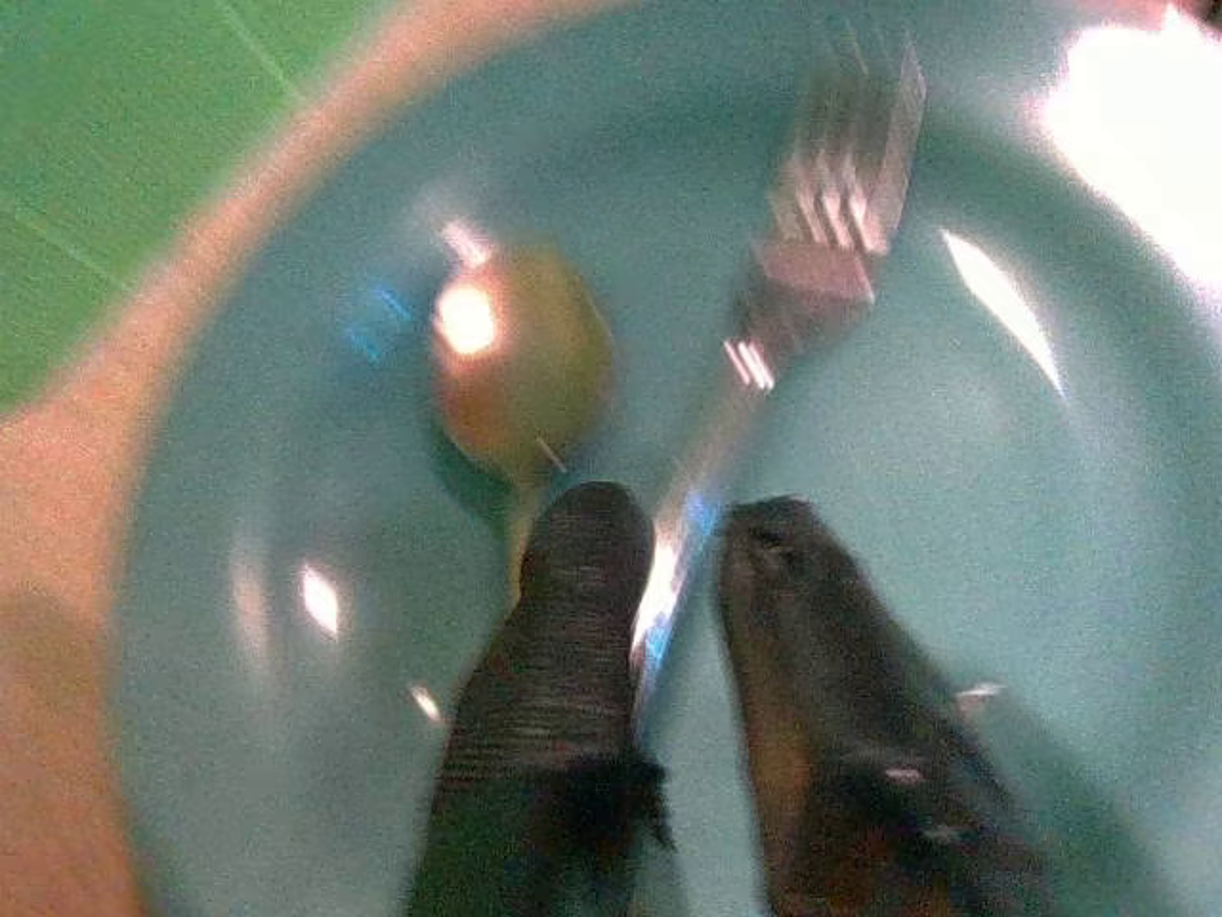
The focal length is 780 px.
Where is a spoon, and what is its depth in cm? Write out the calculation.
Pixel: (524, 362)
Opposite edges: (443, 428), (596, 420)
Span in the image = sqrt((596 - 443)**2 + (428 - 420)**2) = 153 px
Physical span ~ 3.1 cm
Depth = focal length * physical span / span in the image = 780 * 3.1 / 153 = 15.8 cm
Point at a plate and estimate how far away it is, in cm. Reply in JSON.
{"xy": [1007, 440], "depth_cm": 12.8}
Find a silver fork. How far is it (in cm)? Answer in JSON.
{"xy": [837, 195], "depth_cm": 14.5}
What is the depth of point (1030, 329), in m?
0.130
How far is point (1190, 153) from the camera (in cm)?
11.9
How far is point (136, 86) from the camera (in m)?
0.206
